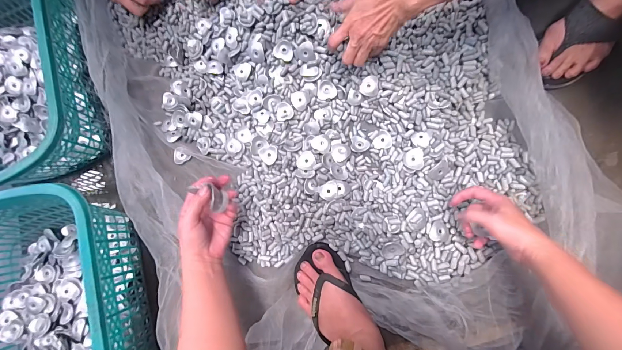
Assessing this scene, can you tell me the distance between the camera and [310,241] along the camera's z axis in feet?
1.659

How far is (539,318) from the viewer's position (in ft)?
1.372

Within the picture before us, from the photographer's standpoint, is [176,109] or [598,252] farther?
[176,109]

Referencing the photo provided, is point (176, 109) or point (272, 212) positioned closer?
point (272, 212)

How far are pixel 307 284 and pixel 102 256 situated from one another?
337 mm

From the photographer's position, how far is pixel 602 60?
1.502 ft

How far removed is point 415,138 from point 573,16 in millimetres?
305

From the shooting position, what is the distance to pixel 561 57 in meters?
0.465

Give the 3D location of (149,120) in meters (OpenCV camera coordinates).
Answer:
(-0.327, -0.111, 0.573)

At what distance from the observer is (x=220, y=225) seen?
437mm

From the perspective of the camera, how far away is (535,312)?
42.2cm

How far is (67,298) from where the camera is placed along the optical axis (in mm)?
517

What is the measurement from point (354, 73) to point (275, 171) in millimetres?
227

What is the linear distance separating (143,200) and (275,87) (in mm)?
318

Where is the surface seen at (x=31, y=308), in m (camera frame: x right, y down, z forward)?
(-0.508, 0.242, 0.515)

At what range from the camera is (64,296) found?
51.4 cm

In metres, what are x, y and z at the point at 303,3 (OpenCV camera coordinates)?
(-0.013, -0.297, 0.490)

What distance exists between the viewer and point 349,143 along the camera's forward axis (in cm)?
52.5

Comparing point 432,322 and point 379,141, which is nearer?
point 432,322

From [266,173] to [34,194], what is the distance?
365 mm

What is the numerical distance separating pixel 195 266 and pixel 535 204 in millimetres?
533
